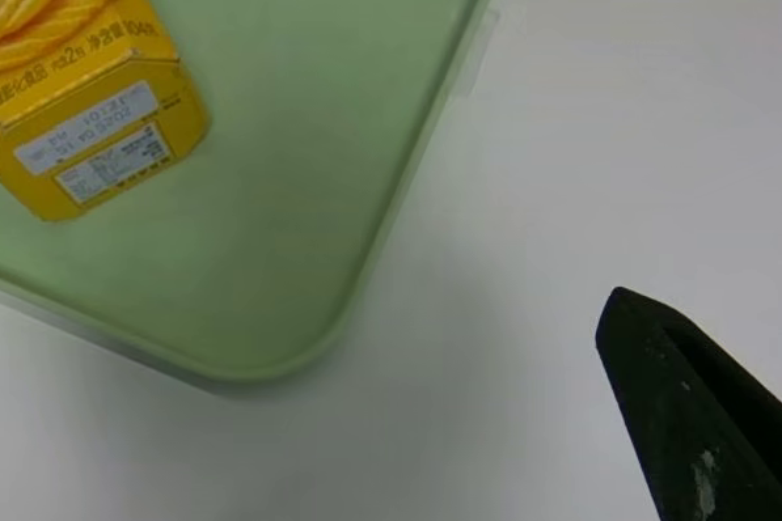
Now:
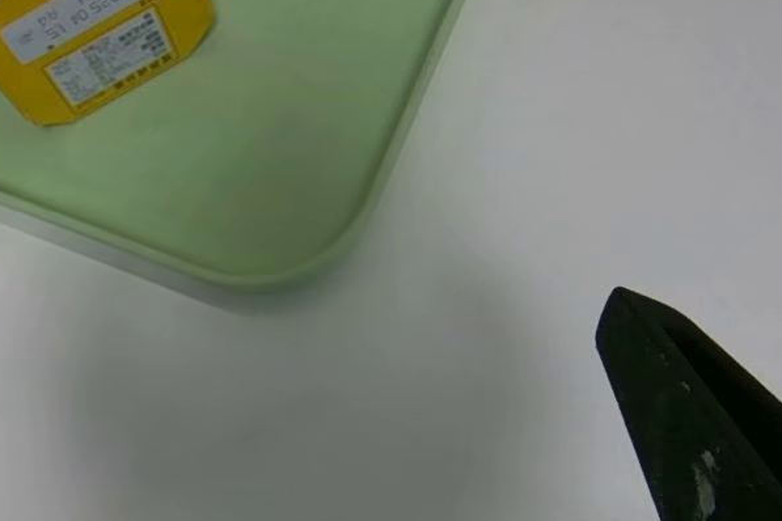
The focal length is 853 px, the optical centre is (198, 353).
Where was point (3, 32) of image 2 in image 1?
[17, 151]
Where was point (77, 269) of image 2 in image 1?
[82, 354]
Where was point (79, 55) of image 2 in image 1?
[85, 165]
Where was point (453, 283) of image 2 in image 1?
[428, 377]
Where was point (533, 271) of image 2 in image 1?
[501, 368]
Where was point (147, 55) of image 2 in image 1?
[147, 159]
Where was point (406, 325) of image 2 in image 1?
[384, 415]
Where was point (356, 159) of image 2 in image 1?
[340, 258]
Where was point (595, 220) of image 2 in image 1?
[557, 321]
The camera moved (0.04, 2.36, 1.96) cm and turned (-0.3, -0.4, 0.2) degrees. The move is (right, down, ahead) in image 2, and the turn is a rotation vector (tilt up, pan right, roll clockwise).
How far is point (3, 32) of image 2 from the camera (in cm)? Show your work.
Match in image 1: (17, 151)
Lens distortion: small
Corrected for the turn = (17, 151) rotated by (0.3, 0.4, -0.2) degrees = (22, 147)
Disparity in y = 147 - 32 = 115 px
Pixels from centre = 147 - 353 = -206 px
Depth = (focal length * move down - pixels from centre * move ahead) / disparity = (853 * 2.36 - (-206) * 1.96) / 115 = (2013.08 - (-403.76)) / 115 = 2416.84 / 115 = 21.0 cm
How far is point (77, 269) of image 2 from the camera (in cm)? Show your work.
Match in image 1: (82, 354)
Lens distortion: small
Corrected for the turn = (82, 354) rotated by (0.3, 0.4, -0.2) degrees = (88, 350)
Disparity in y = 350 - 269 = 81 px
Pixels from centre = 350 - 353 = -3 px
Depth = (focal length * move down - pixels from centre * move ahead) / disparity = (853 * 2.36 - (-3) * 1.96) / 81 = (2013.08 - (-5.88)) / 81 = 2018.96 / 81 = 24.9 cm
